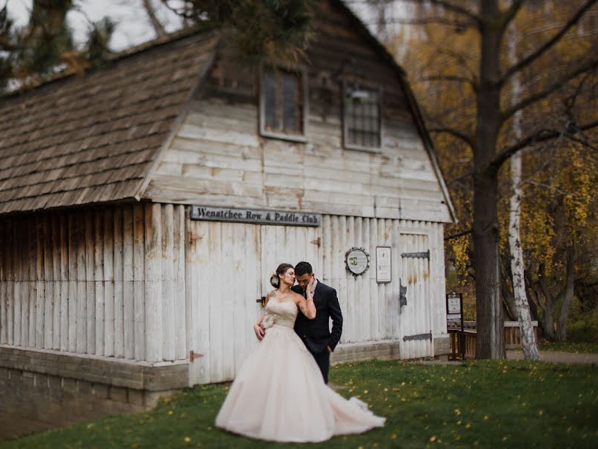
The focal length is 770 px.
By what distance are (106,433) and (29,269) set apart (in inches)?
210

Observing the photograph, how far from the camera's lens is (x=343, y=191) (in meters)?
13.7

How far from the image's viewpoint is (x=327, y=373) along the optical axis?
9386mm

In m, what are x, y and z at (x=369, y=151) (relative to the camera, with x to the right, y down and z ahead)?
(1.31, -1.35, 14.17)

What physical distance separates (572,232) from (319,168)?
953 cm

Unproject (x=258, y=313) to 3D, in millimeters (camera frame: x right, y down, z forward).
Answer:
(-647, 1418, 12159)

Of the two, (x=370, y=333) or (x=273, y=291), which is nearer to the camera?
(x=273, y=291)

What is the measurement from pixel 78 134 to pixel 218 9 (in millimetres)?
3758

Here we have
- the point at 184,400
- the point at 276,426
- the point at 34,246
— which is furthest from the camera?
the point at 34,246

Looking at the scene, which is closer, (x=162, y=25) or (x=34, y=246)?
(x=34, y=246)

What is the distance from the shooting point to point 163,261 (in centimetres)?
1101

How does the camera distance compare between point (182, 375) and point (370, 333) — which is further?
point (370, 333)

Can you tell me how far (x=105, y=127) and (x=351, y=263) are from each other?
16.0 ft

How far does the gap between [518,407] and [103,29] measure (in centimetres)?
687

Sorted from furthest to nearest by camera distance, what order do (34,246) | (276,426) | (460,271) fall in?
1. (460,271)
2. (34,246)
3. (276,426)

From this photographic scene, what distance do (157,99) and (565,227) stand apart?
1284 centimetres

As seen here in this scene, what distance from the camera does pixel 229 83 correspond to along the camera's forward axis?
476 inches

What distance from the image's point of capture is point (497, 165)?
1494 cm

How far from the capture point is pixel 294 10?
1052 centimetres

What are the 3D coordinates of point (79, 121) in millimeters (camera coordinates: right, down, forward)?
(-3794, -1778, 13221)

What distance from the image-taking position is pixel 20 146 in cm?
1418

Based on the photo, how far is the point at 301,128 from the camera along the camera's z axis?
13141mm

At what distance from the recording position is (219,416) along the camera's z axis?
8696 millimetres
